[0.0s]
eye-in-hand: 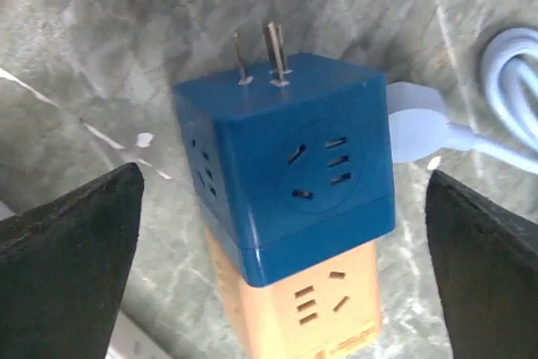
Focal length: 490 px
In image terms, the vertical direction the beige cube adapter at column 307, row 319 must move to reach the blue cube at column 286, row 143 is up.
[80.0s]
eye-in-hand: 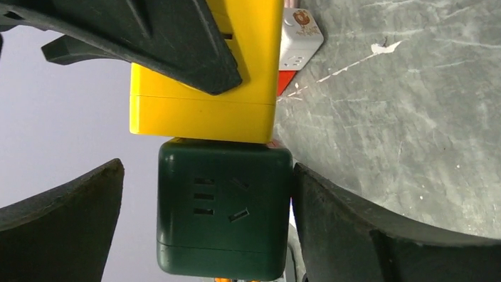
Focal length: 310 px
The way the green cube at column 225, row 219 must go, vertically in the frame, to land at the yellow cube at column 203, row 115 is up.
